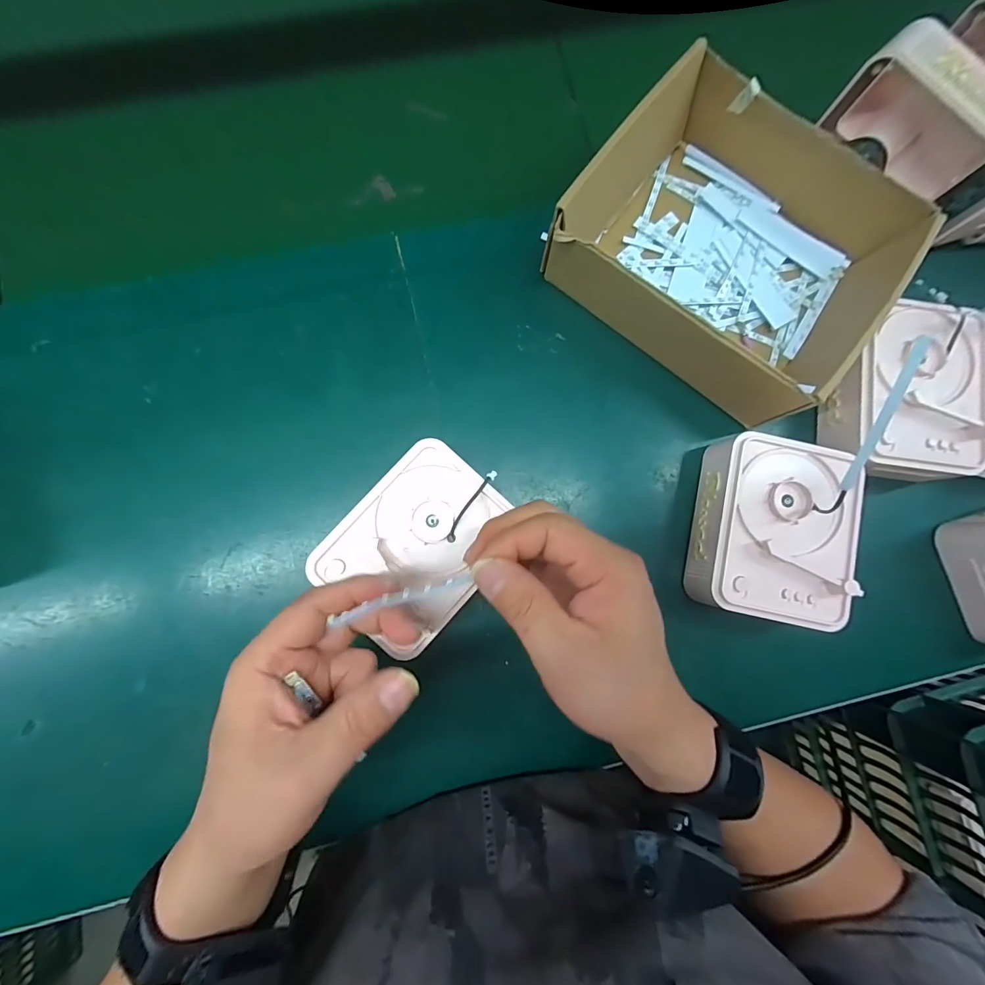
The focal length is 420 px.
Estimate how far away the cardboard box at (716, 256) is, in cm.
31.5
